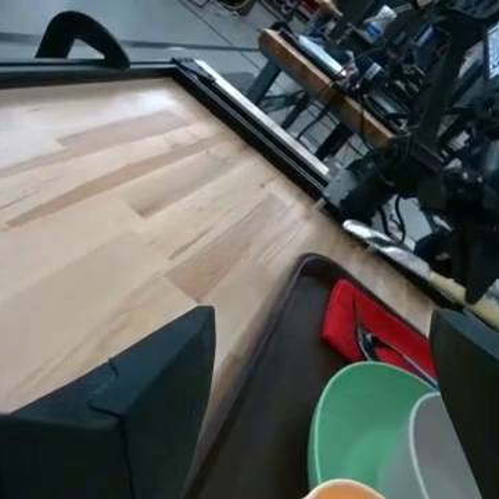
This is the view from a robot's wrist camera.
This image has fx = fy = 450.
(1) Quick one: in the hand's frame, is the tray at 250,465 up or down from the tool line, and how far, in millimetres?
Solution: 181mm down
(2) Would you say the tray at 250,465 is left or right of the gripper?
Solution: Left
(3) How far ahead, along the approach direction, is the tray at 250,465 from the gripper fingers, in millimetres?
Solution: 138mm
